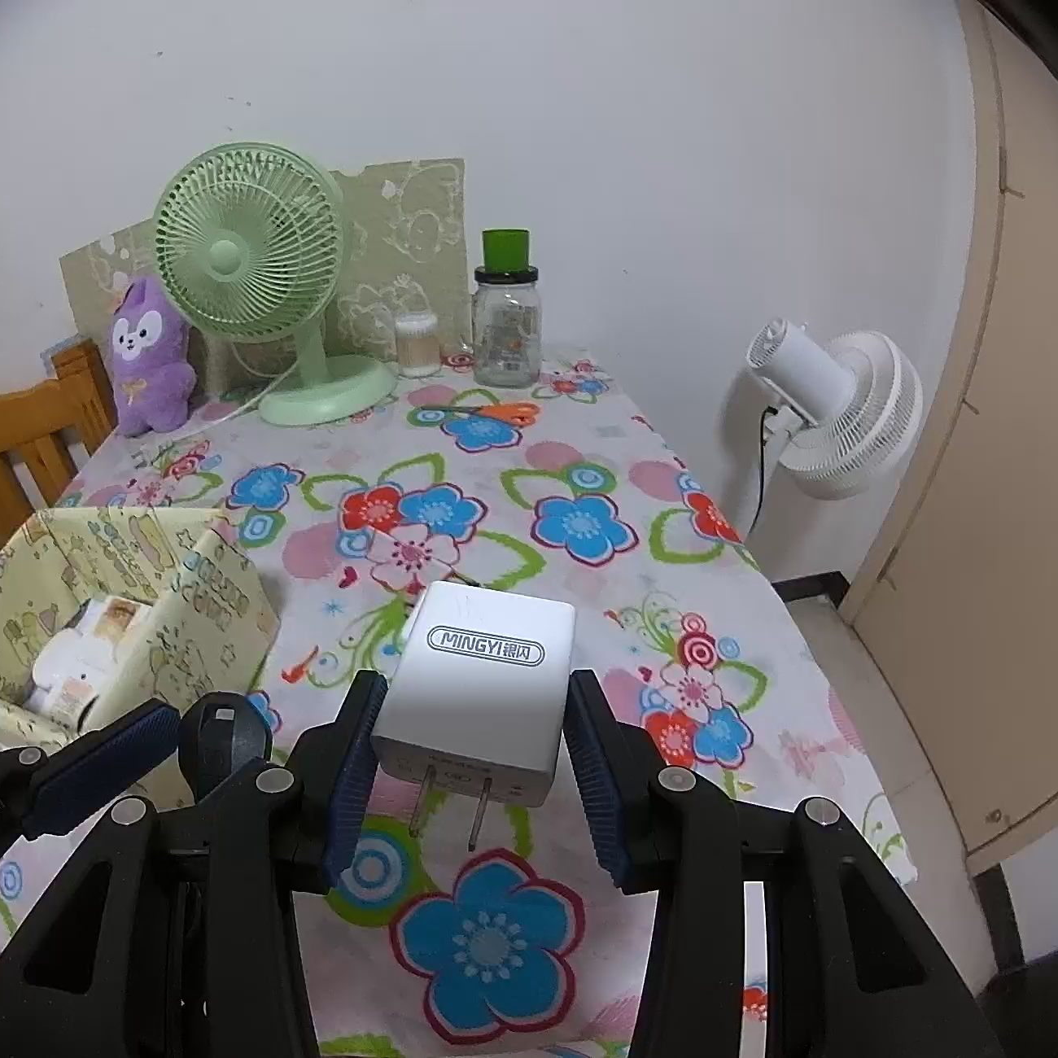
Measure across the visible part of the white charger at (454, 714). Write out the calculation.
Real size: about 3.8 cm
Edges: (384, 701), (560, 734)
Size in the image = sqrt((560 - 384)^2 + (734 - 701)^2) = 179 px
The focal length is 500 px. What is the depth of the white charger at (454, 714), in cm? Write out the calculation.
Distance = focal length * real size / size in the image = 500 * 3.8 / 179 = 10.6 cm
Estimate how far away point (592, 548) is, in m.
0.355
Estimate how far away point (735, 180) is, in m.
0.502
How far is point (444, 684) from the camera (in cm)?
10.5
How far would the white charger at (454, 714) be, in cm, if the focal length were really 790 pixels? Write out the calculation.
Distance = focal length * real size / size in the image = 790 * 3.8 / 179 = 16.8 cm
